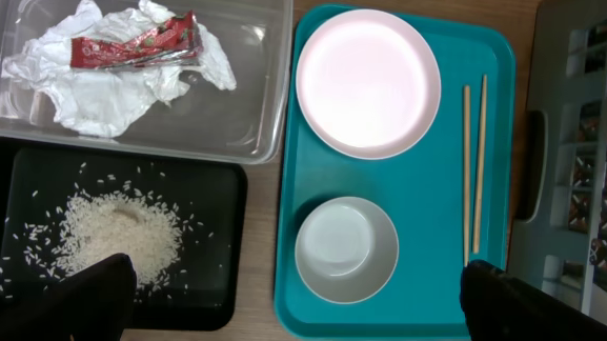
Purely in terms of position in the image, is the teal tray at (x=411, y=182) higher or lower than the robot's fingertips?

higher

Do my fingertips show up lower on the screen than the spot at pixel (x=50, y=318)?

no

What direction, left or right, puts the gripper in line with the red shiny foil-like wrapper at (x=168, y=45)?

left

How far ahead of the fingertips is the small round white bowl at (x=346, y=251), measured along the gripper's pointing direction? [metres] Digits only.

0.261

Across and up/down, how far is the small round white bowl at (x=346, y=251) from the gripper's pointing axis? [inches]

2.3 to the right, 9.0 down

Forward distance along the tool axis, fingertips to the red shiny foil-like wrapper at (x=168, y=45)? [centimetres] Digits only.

30.5

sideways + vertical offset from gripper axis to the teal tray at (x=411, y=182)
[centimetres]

14.6 to the right, 16.1 down

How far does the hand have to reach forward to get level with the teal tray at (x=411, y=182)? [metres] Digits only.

0.316

